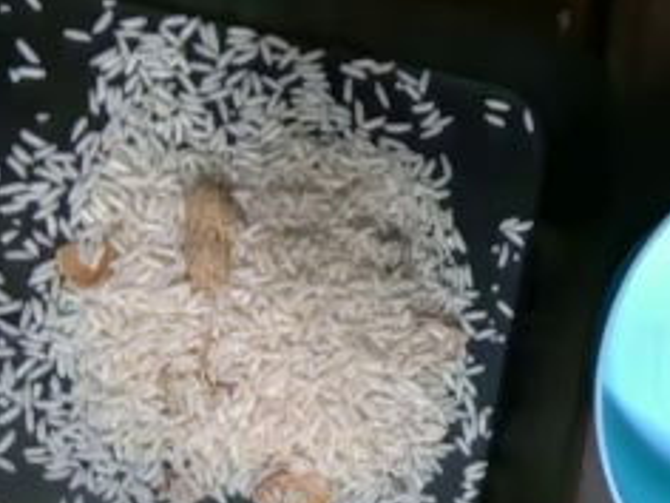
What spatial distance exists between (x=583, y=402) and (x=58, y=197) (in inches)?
5.43

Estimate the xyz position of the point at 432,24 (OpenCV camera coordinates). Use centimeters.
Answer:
(2.6, -5.9, 24.0)

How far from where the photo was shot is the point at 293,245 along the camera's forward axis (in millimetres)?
240

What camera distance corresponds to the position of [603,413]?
233mm

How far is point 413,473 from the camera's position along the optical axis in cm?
24.9

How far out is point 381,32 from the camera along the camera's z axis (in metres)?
0.24

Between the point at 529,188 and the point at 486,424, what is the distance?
65 mm

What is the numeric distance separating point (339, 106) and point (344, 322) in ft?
0.18

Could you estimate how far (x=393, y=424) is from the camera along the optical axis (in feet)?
0.81

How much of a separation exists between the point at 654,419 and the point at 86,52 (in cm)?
17.4

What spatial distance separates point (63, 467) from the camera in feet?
0.81

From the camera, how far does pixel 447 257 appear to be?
0.807 feet

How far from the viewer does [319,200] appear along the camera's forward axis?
24.2 centimetres

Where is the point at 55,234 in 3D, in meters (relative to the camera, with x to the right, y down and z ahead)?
(-0.066, -0.004, 0.244)

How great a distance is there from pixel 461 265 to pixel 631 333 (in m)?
0.05

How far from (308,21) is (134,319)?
0.282 ft

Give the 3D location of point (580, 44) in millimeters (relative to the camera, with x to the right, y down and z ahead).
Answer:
(67, -57, 243)

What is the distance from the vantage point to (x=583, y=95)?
0.24 m
